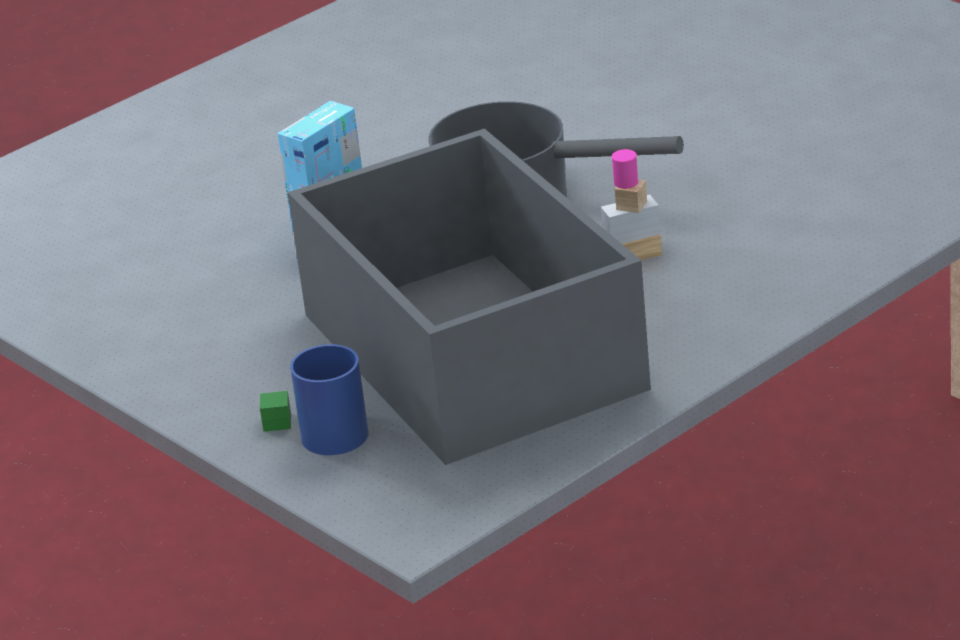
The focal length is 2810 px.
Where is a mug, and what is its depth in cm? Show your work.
Pixel: (329, 399)
Edge pixels: (321, 345), (337, 454)
Apparent size = √((337 - 321)² + (454 - 345)²) = 110 px
Physical size ≈ 12.3 cm
Depth = focal length · physical size / apparent size = 2810 · 12.3 / 110 = 314.2 cm
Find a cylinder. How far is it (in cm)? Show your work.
Pixel: (625, 169)
Edge pixels: (625, 150), (625, 188)
Apparent size = 188 - 150 = 38 px
Physical size ≈ 4.5 cm
Depth = focal length · physical size / apparent size = 2810 · 4.5 / 38 = 332.8 cm
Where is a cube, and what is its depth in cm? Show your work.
Pixel: (275, 411)
Edge pixels: (273, 392), (277, 429)
Apparent size = √((277 - 273)² + (429 - 392)²) = 37 px
Physical size ≈ 4.3 cm
Depth = focal length · physical size / apparent size = 2810 · 4.3 / 37 = 326.6 cm
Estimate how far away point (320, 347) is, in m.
3.133
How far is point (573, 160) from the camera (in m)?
3.647
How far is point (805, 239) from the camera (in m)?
3.422
